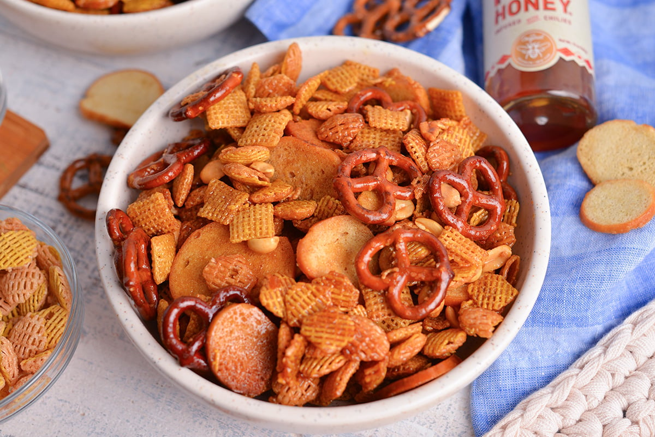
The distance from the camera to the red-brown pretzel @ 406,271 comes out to 0.450 m.
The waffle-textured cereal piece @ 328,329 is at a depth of 0.435 m.
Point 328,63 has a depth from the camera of 0.560 m.
